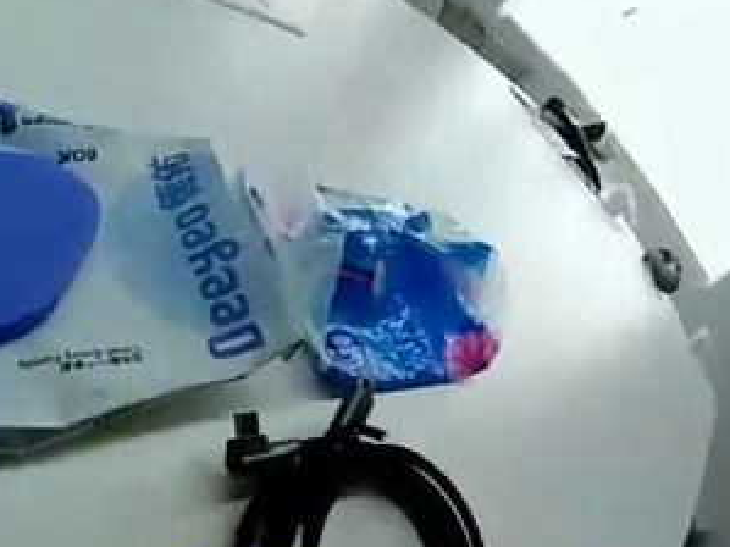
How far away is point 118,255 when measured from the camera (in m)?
0.148

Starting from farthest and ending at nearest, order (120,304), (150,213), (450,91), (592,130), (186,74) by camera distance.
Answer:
(592,130) > (450,91) > (186,74) > (150,213) > (120,304)

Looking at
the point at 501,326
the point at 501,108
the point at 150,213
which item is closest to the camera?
the point at 150,213

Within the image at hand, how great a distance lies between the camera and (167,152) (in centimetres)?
18.2

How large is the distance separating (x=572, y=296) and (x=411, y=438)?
360 mm

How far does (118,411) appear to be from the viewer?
0.378 feet

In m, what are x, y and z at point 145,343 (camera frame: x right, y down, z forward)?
(-0.059, 0.019, 0.130)

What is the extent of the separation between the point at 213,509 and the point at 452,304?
171 millimetres

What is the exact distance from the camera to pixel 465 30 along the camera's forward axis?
2307 millimetres

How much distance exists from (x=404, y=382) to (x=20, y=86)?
0.206 metres

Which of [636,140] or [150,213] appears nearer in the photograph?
[150,213]

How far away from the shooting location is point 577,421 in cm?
34.4

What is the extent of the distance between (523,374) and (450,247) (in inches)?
4.09

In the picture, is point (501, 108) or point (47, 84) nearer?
point (47, 84)

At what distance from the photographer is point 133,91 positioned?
216 mm

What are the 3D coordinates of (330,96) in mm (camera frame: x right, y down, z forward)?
(-20, -130, 366)

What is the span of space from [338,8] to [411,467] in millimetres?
571

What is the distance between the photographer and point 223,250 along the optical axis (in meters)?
0.156

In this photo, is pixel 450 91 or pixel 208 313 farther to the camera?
pixel 450 91

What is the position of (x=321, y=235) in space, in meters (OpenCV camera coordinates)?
(-0.016, -0.014, 0.186)

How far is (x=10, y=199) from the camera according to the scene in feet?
0.411

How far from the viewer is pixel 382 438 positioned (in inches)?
7.12

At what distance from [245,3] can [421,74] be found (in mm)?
288
